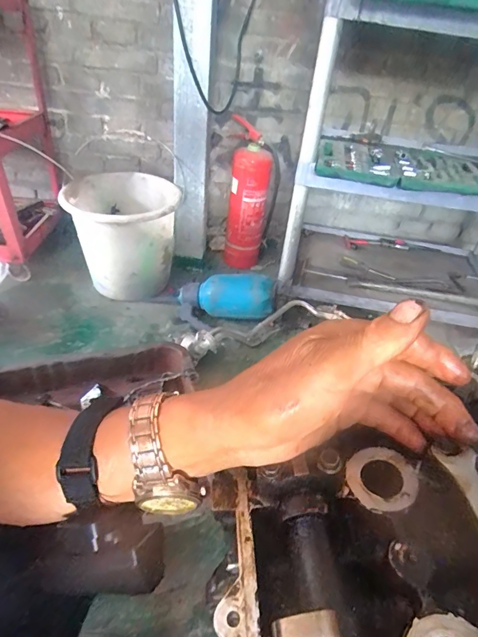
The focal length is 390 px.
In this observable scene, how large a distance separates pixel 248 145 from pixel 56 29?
605 millimetres

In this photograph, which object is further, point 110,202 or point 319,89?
point 110,202

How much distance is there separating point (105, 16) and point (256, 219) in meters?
0.69

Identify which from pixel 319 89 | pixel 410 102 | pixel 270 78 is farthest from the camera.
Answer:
pixel 410 102

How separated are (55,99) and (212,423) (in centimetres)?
131.7

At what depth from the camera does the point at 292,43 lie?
3.431ft

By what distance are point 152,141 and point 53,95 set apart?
307 mm

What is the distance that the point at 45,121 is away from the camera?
3.920 feet

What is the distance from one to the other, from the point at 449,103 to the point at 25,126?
4.189ft

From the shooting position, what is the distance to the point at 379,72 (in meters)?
1.23

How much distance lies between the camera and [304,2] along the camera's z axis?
1.01 metres

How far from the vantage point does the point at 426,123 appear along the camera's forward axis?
1.30 metres

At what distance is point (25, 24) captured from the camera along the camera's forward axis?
104.3 centimetres

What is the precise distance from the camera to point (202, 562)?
659 mm

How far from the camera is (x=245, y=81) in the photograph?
3.707 ft

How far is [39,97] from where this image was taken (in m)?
1.15

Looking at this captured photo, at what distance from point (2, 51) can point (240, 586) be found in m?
1.42

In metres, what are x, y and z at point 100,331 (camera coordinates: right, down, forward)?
(-0.387, 0.035, 1.074)

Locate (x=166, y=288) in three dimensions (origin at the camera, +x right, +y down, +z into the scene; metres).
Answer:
(-0.232, -0.095, 1.238)

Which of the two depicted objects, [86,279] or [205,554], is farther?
[86,279]

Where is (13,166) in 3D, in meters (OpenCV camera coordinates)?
(-0.758, -0.510, 1.295)

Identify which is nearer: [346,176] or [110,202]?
[346,176]

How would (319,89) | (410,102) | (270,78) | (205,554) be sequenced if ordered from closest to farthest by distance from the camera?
(205,554)
(319,89)
(270,78)
(410,102)
